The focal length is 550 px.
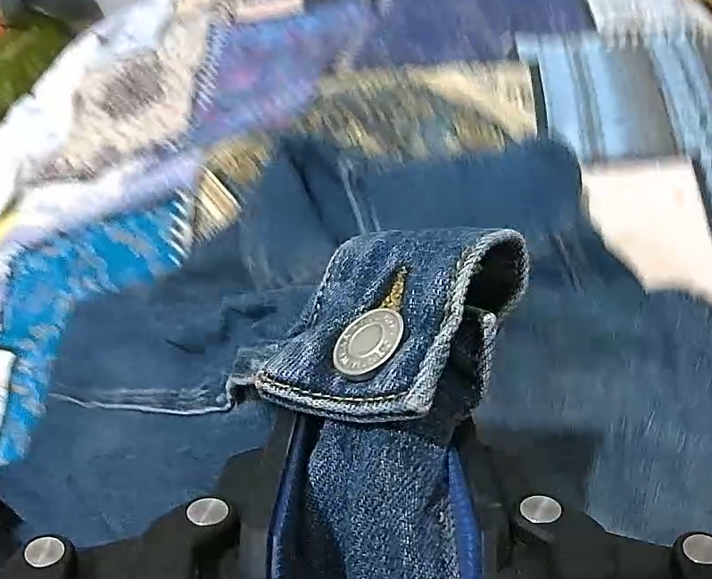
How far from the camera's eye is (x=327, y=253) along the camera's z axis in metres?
0.29

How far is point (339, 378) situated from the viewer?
0.350ft

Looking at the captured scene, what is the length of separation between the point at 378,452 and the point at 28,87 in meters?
1.76

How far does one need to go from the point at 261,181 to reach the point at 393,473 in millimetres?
245

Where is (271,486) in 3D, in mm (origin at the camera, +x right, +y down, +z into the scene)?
(-14, 33, 86)

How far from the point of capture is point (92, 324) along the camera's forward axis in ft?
1.23

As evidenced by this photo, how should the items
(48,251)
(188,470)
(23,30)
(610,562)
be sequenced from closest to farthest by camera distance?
1. (610,562)
2. (188,470)
3. (48,251)
4. (23,30)

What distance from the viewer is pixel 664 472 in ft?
0.54

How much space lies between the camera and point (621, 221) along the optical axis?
277 millimetres

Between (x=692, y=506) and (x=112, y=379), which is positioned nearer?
(x=692, y=506)

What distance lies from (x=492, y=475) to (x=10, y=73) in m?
1.76

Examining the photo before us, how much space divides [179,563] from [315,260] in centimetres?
23.0

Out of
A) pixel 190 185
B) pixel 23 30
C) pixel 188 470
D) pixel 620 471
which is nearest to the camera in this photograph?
pixel 620 471

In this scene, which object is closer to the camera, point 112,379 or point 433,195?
point 433,195

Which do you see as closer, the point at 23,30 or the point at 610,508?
the point at 610,508

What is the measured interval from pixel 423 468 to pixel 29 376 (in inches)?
18.49

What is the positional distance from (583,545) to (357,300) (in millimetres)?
70

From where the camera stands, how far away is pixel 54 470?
12.22 inches

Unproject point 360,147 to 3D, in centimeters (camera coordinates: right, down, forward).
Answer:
(0.2, -8.9, 33.5)

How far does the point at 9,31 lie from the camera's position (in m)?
1.30

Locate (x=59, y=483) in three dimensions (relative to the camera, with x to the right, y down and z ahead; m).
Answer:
(-0.191, 0.127, 0.300)

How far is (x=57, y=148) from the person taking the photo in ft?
2.25

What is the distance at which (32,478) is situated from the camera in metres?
0.31
